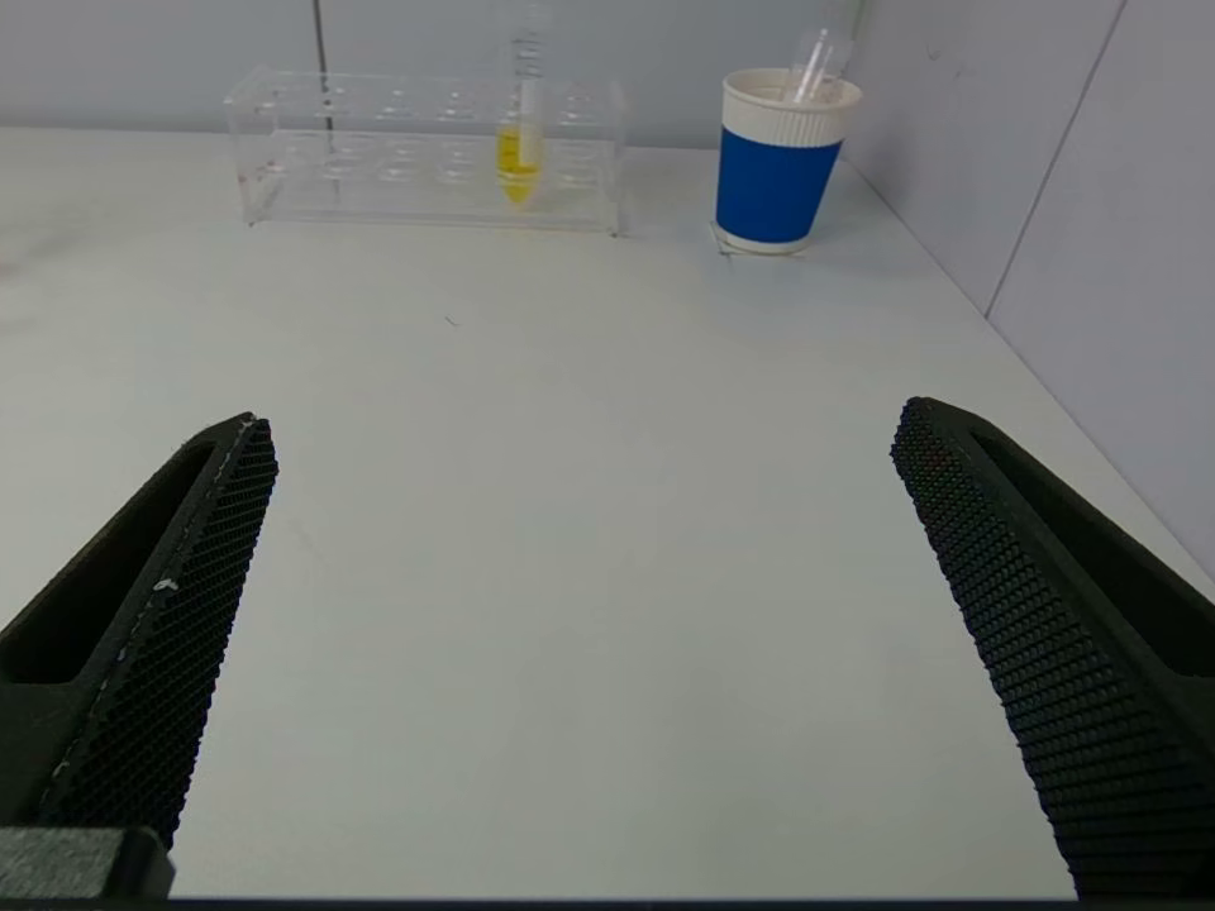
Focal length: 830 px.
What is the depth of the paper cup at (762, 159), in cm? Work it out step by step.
Real size ≈ 6.3 cm
Edge pixels: (721, 157), (833, 164)
Apparent size = √((833 - 721)² + (164 - 157)²) = 112 px
Distance from the camera = focal length × real size / apparent size = 830 × 6.3 / 112 = 46.7 cm
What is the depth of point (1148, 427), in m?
0.334
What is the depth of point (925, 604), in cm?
28.8
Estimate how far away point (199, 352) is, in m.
0.398
